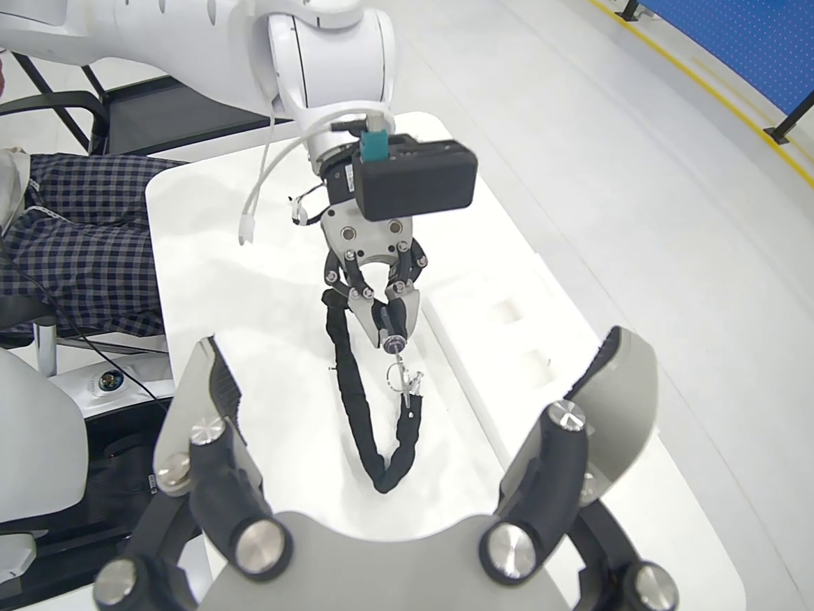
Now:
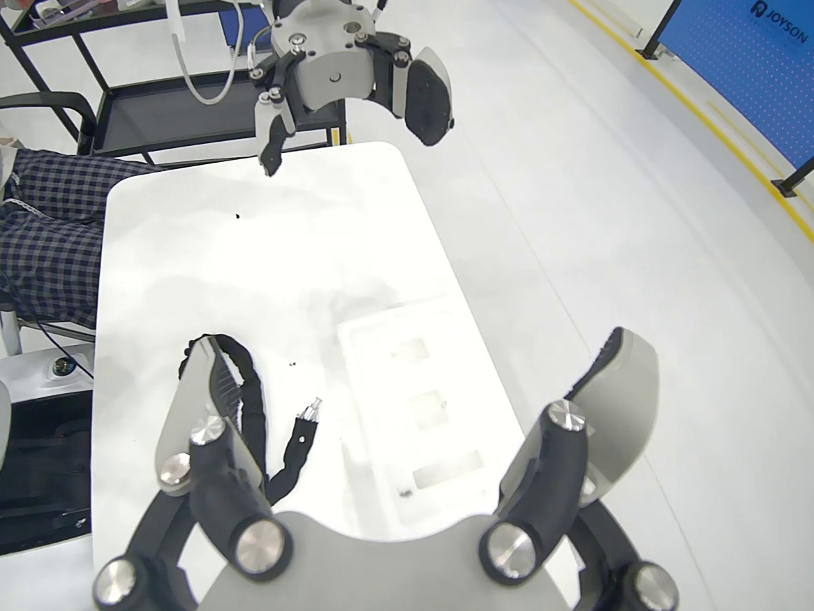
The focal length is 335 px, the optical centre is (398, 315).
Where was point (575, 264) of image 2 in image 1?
[592, 228]
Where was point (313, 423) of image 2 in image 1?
[418, 397]
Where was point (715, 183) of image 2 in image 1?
[712, 137]
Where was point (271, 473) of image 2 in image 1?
[386, 453]
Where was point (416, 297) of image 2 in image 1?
[491, 260]
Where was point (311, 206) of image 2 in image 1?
hidden
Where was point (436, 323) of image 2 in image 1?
[521, 283]
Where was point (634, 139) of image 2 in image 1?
[628, 100]
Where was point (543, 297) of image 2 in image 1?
[567, 263]
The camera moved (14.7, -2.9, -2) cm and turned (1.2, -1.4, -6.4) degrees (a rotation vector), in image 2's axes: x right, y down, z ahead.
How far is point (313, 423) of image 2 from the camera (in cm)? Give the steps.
Same point in image 1: (418, 397)
Lens distortion: small
Corrected for the turn = (418, 397) rotated by (-1.2, 1.4, 6.4) degrees = (417, 407)
Shift in x = 417 - 313 = 104 px
Pixels from centre = 417 - 398 = 19 px
Depth = (focal length * move right - pixels from centre * move ahead) / shift = (335 * 14.7 - 19 * (-2)) / 104 = (4924.5 - (-38)) / 104 = 4962.5 / 104 = 47.7 cm
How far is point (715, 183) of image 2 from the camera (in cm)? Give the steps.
Same point in image 1: (712, 137)
Lens distortion: too large to triangulate
Depth by eye: about 175.5 cm
